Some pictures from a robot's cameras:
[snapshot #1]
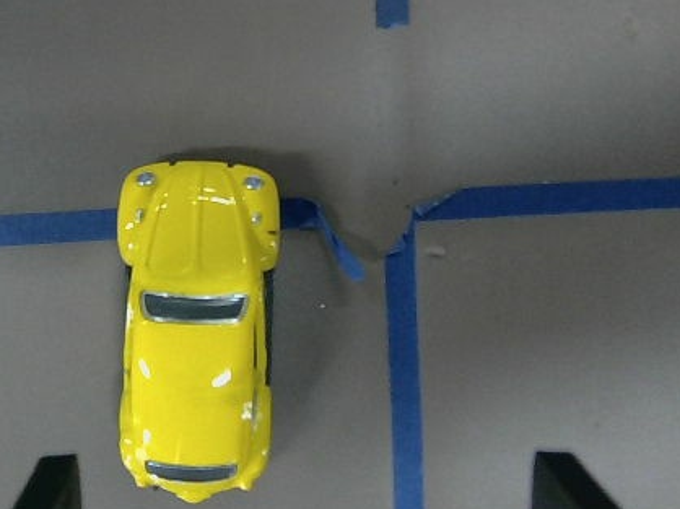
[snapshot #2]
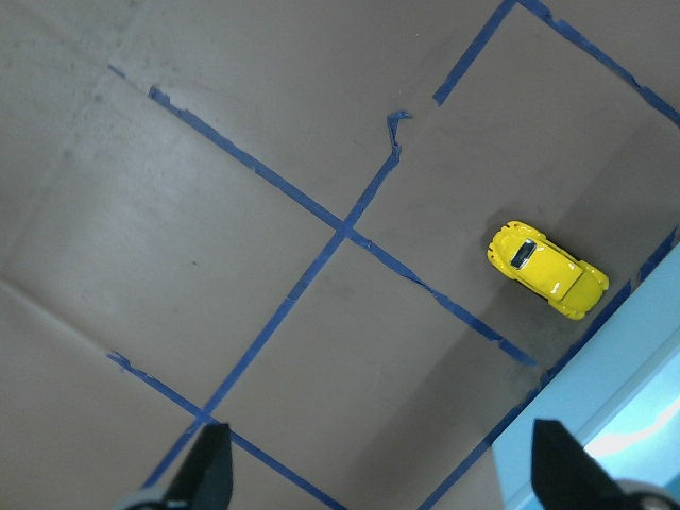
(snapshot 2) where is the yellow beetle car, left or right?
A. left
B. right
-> B
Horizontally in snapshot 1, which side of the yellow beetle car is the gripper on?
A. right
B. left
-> A
